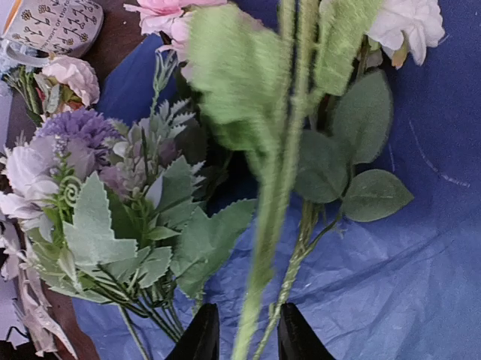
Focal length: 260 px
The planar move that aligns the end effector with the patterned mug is 0.218m left and 0.167m up.
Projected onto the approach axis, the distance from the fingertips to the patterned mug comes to 0.192m.
